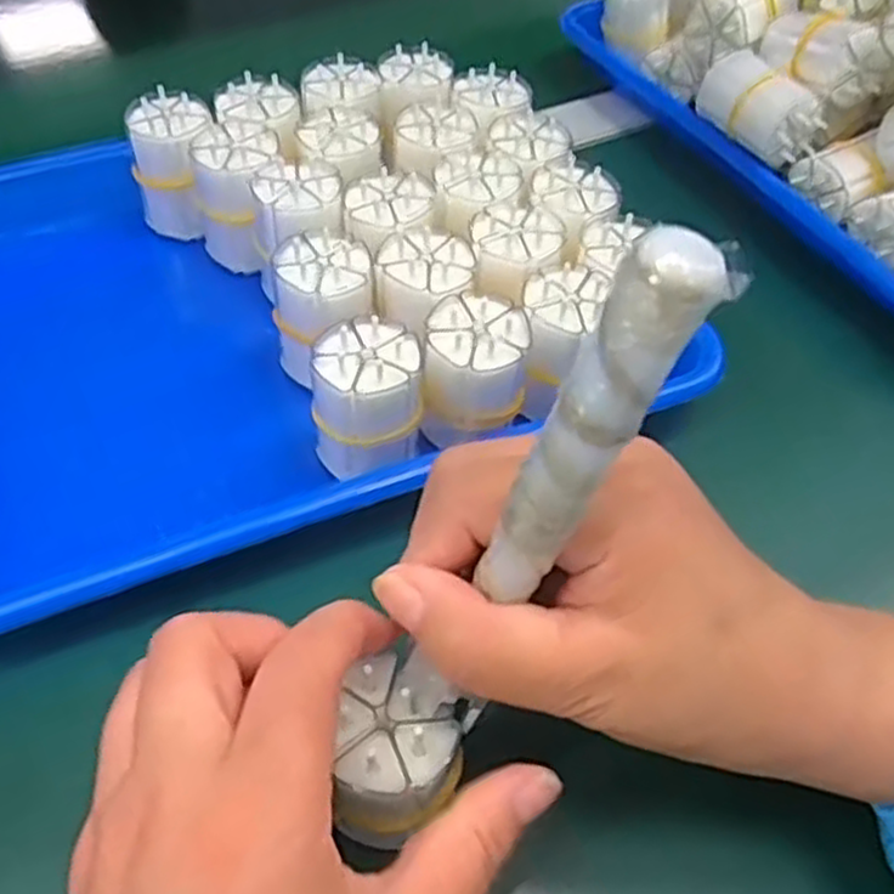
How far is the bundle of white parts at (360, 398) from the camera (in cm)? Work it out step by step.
Edges: (366, 317), (366, 473)
Physical span parallel to the image plane ≈ 5.8 cm
Span in pixels = 473 - 317 = 156 px
Focal length ≈ 890 px
Depth = focal length × physical span / span in pixels = 890 × 5.8 / 156 = 33.1 cm
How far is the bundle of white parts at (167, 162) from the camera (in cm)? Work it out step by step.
Edges: (172, 92), (162, 236)
Physical span parallel to the image plane ≈ 6.8 cm
Span in pixels = √((172 - 162)² + (236 - 92)²) = 144 px
Depth = focal length × physical span / span in pixels = 890 × 6.8 / 144 = 42.0 cm
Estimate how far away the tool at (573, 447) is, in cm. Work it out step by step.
Edges: (706, 237), (411, 709)
Physical span parallel to the image plane ≈ 12.2 cm
Span in pixels = √((706 - 411)² + (709 - 237)²) = 557 px
Depth = focal length × physical span / span in pixels = 890 × 12.2 / 557 = 19.5 cm
